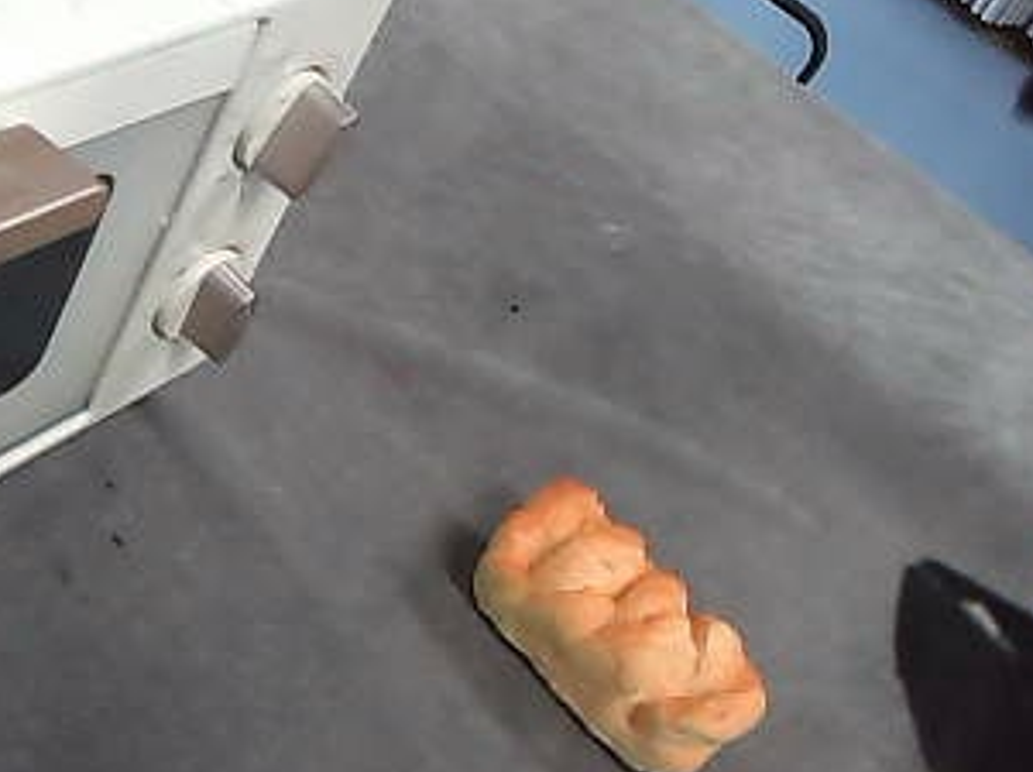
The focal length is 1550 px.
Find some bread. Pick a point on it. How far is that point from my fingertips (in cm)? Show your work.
Where the fingertips would meet: pixel (347, 615), depth ~ 12.3 cm
Bread: pixel (664, 684), depth ~ 50.9 cm
Ahead = object depth - fingertip depth = 50.9 - 12.3 = 38.6 cm
Right of the fingertips ~ 10.6 cm
Down from the fingertips ~ 11.5 cm
Distance = sqrt(ahead**2 + right**2 + down**2) = sqrt(38.6**2 + 10.6**2 + 11.5**2) = 41.6 cm
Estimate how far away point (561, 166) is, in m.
0.802
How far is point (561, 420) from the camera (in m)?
0.657
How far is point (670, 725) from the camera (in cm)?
51.0
